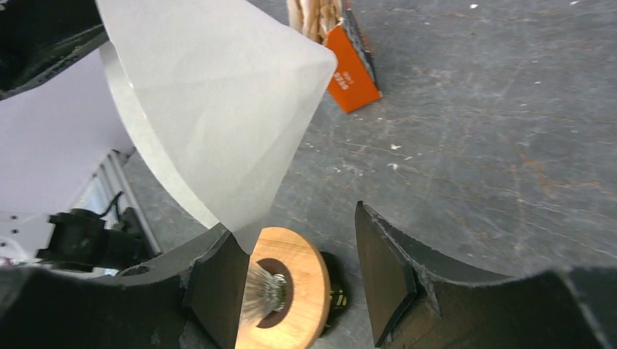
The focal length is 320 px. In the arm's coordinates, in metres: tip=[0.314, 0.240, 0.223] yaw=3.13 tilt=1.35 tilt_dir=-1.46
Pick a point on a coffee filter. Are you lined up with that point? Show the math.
Coffee filter: pixel (218, 110)
Going straight down, the gripper lands at: (303, 210)
Error right in the image ≈ 0.007 m, after correcting for the viewing angle (in raw pixels, the point is left of the landing spot)
Error up in the image ≈ 0.013 m
Image right, in the arm's axes = (cos(yaw), sin(yaw)) = (cos(3.13), sin(3.13)) = (-1.000, 0.012)
Image up, in the arm's axes = (-sin(yaw), cos(yaw)) = (-0.012, -1.000)
Move = error right × image right + error up × image up = 0.007 × (-1.000, 0.012) + 0.013 × (-0.012, -1.000) = (-0.007, -0.013) m
New position = tip + move = (0.314, 0.240) + (-0.007, -0.013) = (0.307, 0.227) m
Length of the move = √((-0.007)² + (-0.013)²) = 0.015 m
Lined up (within 0.02 m)? 0.015 < 0.02, so yes
